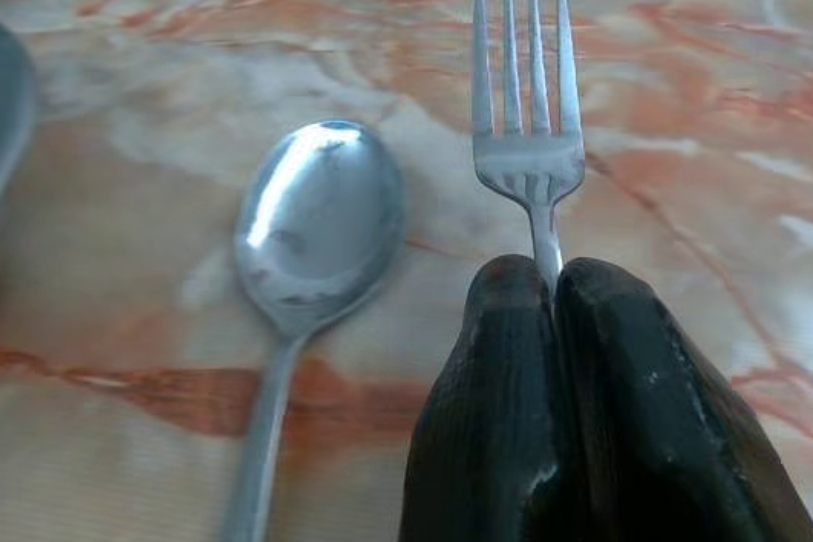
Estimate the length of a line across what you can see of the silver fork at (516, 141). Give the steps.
Actual size ≈ 2.5 cm
Opposite edges: (473, 143), (581, 139)
Apparent size = sqrt((581 - 473)^2 + (143 - 139)^2) = 108 px
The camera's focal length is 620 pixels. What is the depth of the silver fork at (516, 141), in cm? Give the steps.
Depth = focal length * actual size / apparent size = 620 * 2.5 / 108 = 14.4 cm
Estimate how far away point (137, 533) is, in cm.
10.8
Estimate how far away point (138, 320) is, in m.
0.140
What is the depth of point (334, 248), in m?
0.141
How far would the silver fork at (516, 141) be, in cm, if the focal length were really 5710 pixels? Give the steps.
Depth = focal length * actual size / apparent size = 5710 * 2.5 / 108 = 132.2 cm
